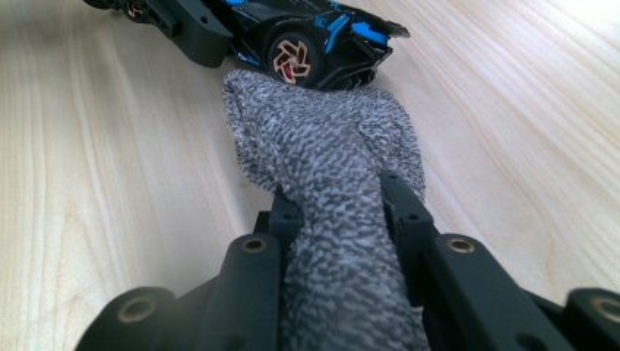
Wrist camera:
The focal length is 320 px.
Q1. Looking at this photo, what's the depth of the car seen at (307, 37)? In inches, please.
A1. 4.5 in

Q2. Which is more close to camera, the spot at (424, 259) or the spot at (220, 165)?
A2. the spot at (424, 259)

Q3. Depth-wise, which is further back, the bunched grey knitted cloth seen at (329, 146) or the spot at (152, 100)?
A3. the spot at (152, 100)

Q4. Tell me the distance from the camera to the spot at (16, 284). In inches, please.
A4. 5.2 in

Q5. The spot at (294, 237): more than 6.1 in from the lens or not? Yes or no?
A5. no

Q6. dist the bunched grey knitted cloth seen at (329, 146) to the car seen at (307, 37)? In inches, please.
A6. 2.0 in

Q7. How far are the spot at (16, 284) and the spot at (439, 237) from each other? In inches, please.
A7. 6.6 in

Q8. The spot at (439, 237) and the spot at (492, 202): how much farther off is the second one? In inches, please.
A8. 2.6 in

